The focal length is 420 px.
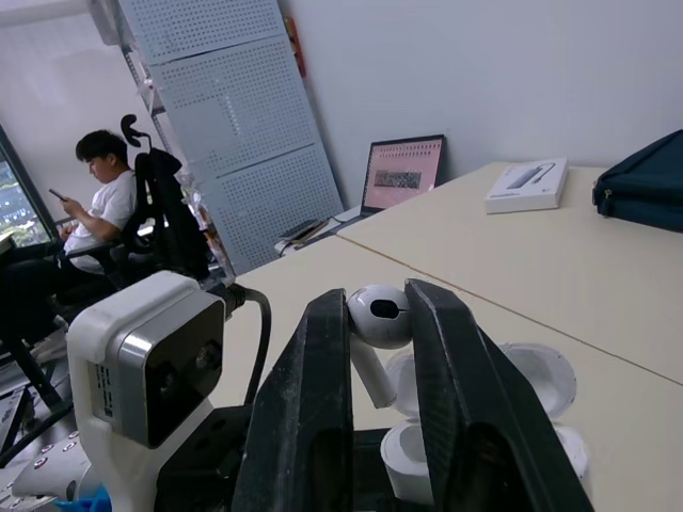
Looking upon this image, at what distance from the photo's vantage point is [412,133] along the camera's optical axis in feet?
3.462

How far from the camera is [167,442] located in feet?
0.467

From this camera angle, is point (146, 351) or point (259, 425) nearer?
point (259, 425)

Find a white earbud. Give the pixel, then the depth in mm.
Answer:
(378, 319), 93 mm

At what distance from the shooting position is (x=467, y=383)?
6.4cm

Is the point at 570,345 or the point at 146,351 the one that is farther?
the point at 570,345

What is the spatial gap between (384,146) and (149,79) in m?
0.790

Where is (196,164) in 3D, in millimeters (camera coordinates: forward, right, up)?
(1337, -477, 306)

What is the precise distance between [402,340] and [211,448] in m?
0.093

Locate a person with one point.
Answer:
(108, 192)

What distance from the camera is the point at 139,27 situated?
116.8 cm

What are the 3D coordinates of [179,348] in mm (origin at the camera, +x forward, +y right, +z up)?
(131, -52, -28)

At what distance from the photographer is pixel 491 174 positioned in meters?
0.793

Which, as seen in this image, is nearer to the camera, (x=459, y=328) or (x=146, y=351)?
(x=459, y=328)

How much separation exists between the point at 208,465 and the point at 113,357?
52 mm

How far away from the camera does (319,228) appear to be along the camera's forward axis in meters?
1.329

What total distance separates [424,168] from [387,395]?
970 millimetres

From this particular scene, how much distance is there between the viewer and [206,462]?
14.1cm

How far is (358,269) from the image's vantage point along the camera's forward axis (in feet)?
1.905
